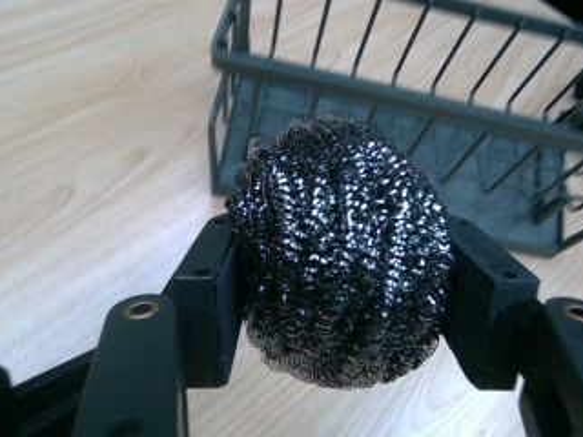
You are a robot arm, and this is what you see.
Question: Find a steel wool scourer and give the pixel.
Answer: x=345, y=250

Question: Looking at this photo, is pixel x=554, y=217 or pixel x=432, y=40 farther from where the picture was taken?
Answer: Pixel x=432, y=40

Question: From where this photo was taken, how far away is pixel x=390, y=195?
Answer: 0.078 meters

